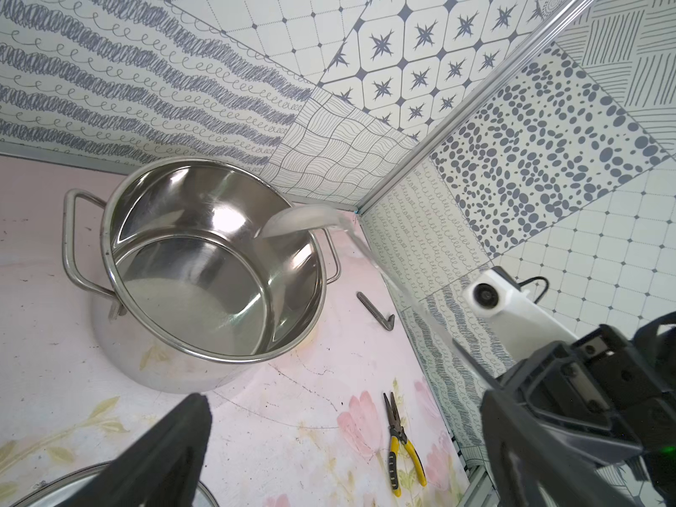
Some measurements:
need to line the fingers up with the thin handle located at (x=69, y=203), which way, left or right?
Left

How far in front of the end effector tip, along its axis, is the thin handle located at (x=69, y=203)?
17.7 cm

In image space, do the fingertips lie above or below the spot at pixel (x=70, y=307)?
Below

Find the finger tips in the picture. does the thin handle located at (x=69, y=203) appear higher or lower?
Higher

